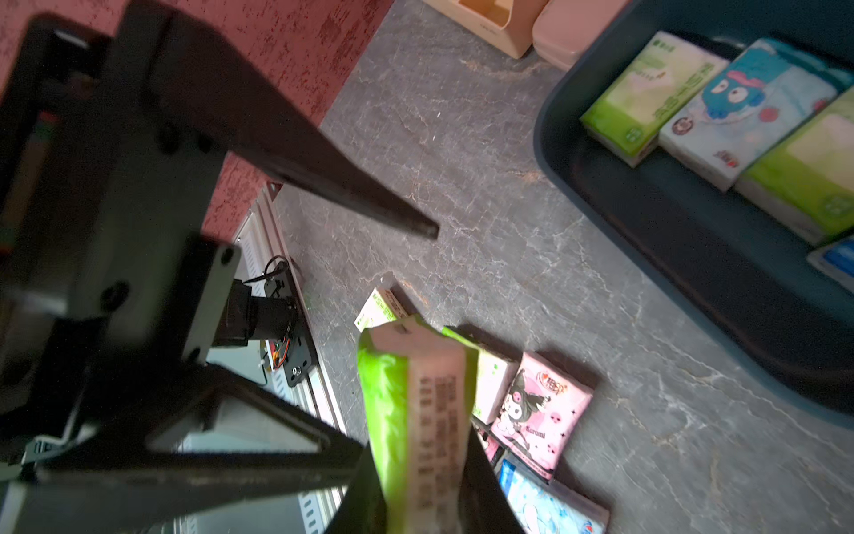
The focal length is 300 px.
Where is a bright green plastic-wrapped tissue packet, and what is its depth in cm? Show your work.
Location: (411, 397)
Opposite edges: (367, 424), (471, 424)
Size in pixels = 471 - 367 = 104 px
Physical size ≈ 2.3 cm
Distance from the camera = focal length * physical size / size in pixels = 300 * 2.3 / 104 = 6.6 cm
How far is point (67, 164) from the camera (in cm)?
6.3
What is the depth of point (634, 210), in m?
0.235
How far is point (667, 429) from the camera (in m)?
0.207
